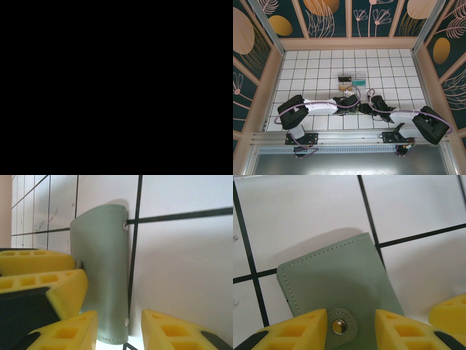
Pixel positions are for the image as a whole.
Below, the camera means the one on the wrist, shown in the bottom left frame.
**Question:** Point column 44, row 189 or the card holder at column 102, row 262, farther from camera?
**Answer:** point column 44, row 189

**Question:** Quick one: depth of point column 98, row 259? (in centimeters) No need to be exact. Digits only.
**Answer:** 12

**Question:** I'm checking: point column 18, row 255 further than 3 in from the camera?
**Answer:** Yes

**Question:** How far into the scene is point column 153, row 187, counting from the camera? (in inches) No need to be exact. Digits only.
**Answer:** 4

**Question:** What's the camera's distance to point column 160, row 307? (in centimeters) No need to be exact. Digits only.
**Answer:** 10

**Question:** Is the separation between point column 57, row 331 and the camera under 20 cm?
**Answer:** Yes

